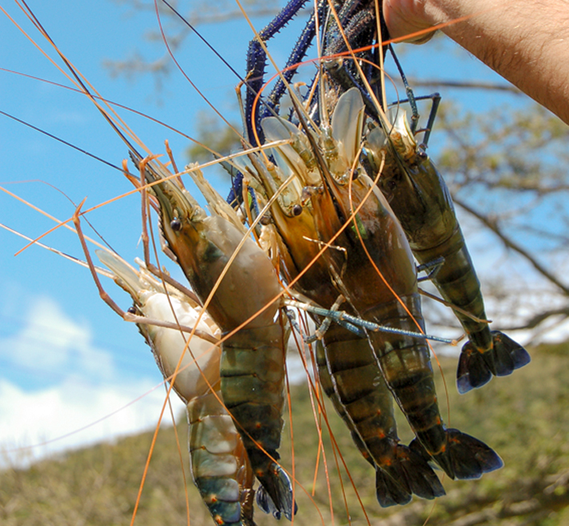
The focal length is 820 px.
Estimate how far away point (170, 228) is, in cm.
44.7
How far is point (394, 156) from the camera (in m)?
0.464
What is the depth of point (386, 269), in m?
0.443
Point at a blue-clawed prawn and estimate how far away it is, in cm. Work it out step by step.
Position in the image: (340, 344)
Endpoints: (266, 119), (404, 501)
Span in pixels = √((404 - 266)² + (501 - 119)²) = 406 px
Real span ≈ 22.9 cm
Distance = focal length × real span / span in pixels = 820 × 22.9 / 406 = 46.3 cm
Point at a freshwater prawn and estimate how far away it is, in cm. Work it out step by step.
Position in the image: (445, 243)
Endpoints: (392, 111), (498, 375)
Span in pixels = √((498 - 392)² + (375 - 111)²) = 284 px
Real span ≈ 17.1 cm
Distance = focal length × real span / span in pixels = 820 × 17.1 / 284 = 49.4 cm
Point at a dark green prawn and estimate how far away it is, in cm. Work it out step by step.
Position in the image: (375, 291)
Endpoints: (336, 105), (455, 477)
Span in pixels = √((455 - 336)² + (477 - 105)²) = 391 px
Real span ≈ 21.2 cm
Distance = focal length × real span / span in pixels = 820 × 21.2 / 391 = 44.5 cm
